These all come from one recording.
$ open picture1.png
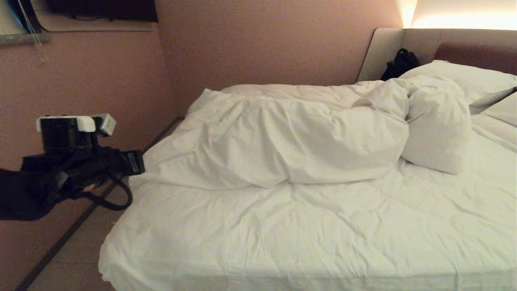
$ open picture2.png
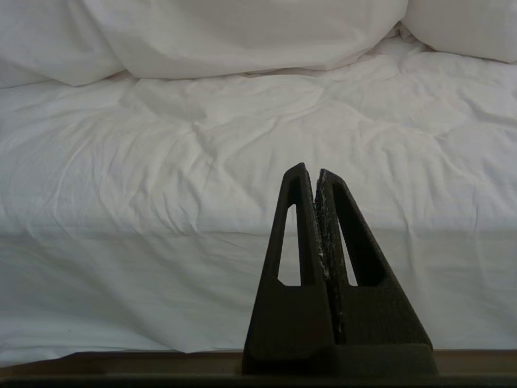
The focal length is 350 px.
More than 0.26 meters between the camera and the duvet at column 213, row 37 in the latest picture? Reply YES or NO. YES.
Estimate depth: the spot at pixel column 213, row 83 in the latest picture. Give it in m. 0.542
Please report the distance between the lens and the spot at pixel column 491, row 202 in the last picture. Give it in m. 0.356
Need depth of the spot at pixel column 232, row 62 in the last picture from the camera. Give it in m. 0.543
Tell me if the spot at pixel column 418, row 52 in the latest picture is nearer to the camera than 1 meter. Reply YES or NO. YES.
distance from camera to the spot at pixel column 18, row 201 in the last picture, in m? 0.414
